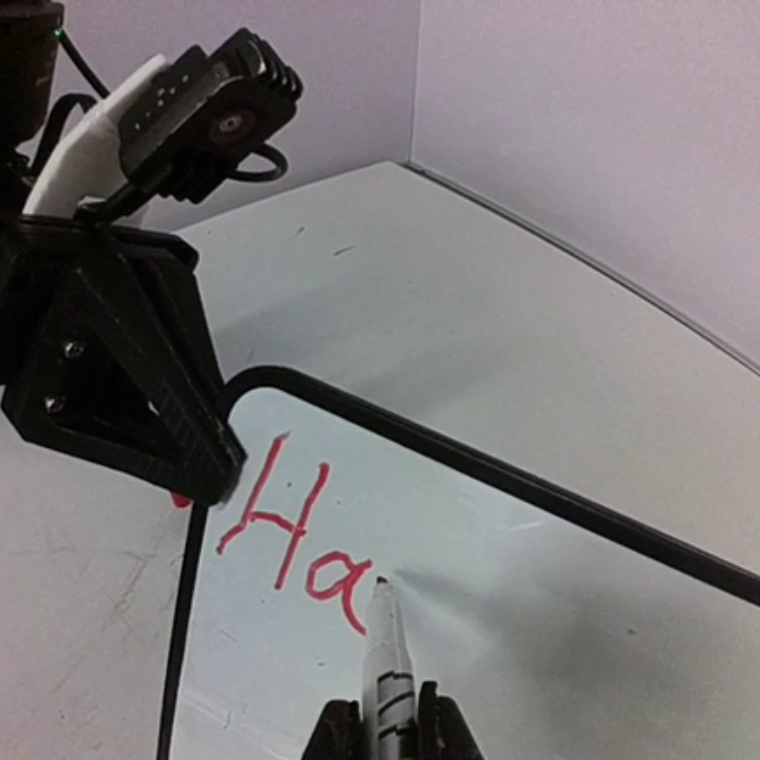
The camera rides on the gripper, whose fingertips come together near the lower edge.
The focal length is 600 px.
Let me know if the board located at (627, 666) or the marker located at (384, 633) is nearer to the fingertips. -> The marker
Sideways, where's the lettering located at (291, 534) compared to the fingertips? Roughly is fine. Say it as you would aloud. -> Left three centimetres
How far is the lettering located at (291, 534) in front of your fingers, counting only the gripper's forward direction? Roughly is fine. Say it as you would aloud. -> Seven centimetres
